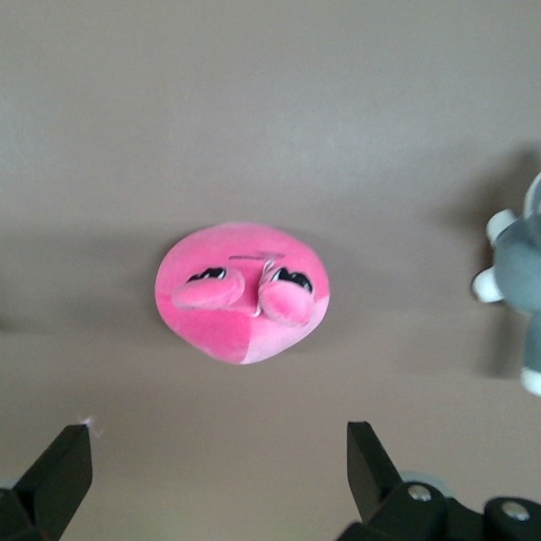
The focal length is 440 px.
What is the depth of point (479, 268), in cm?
53.9
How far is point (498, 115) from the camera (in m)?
0.51
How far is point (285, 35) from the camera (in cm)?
49.5
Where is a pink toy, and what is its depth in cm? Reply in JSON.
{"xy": [241, 287], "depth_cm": 36.6}
